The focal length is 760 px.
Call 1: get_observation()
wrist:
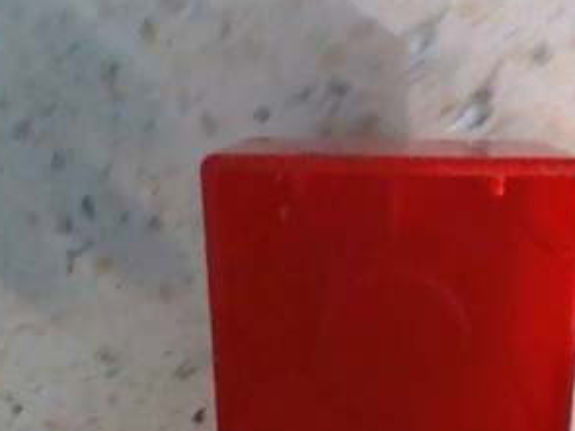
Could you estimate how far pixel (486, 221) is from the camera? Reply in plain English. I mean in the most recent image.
6.3 cm or so.
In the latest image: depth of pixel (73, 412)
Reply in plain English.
Its depth is about 10.8 cm.
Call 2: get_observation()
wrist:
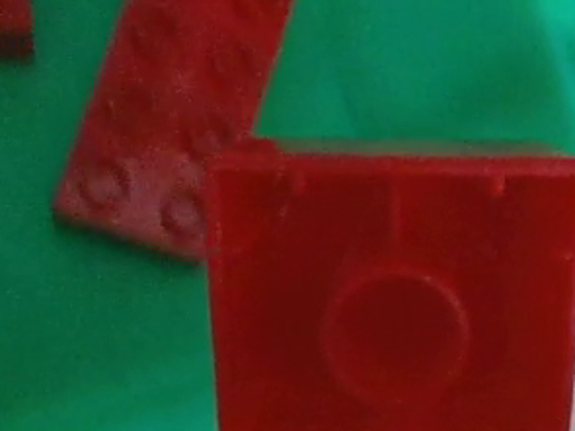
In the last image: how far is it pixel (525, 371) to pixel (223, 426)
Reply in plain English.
Looks like 2.8 cm.
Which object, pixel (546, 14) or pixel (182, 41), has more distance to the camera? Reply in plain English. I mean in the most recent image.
Pixel (182, 41) sits farther back.
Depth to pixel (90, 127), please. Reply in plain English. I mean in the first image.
Roughly 10.2 cm.
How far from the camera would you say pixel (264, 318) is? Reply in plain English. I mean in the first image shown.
About 6.7 cm from the camera.
